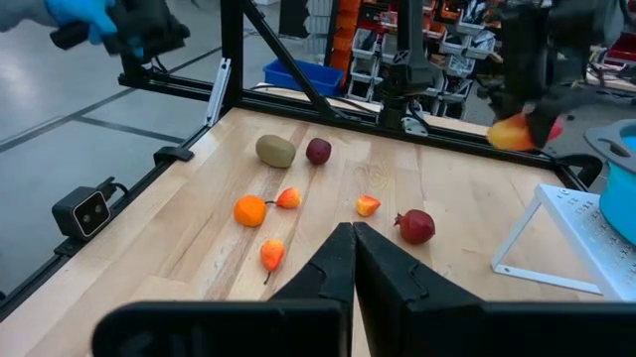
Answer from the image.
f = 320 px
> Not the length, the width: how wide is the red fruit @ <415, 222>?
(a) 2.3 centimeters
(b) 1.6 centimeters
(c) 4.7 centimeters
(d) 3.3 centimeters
c
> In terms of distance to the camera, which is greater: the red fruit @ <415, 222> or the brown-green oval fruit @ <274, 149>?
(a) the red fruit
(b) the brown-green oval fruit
b
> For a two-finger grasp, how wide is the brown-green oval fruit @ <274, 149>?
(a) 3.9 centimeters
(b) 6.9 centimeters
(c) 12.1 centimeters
b
